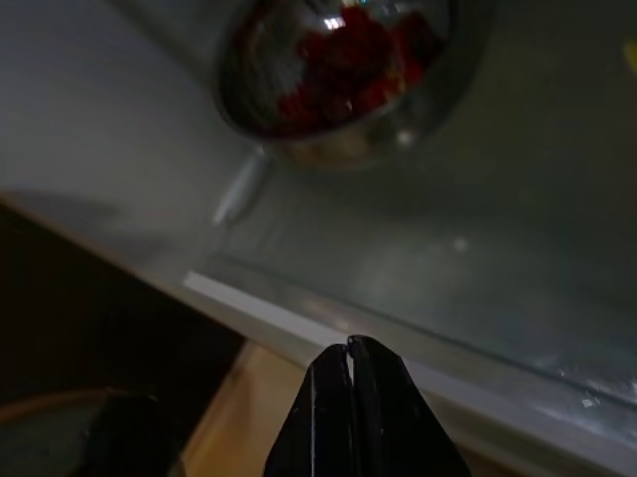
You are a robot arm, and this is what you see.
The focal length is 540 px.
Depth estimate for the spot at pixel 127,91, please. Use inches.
Estimated at 13.4 inches.
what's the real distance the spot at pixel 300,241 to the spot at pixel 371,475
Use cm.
Looks like 32.3 centimeters.
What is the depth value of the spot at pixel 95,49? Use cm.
I'd say 32.1 centimeters.
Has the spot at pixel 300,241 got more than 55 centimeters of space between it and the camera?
nope
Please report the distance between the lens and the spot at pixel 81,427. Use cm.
Close to 37.5 centimeters.
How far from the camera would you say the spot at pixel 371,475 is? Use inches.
It's about 2.8 inches away.
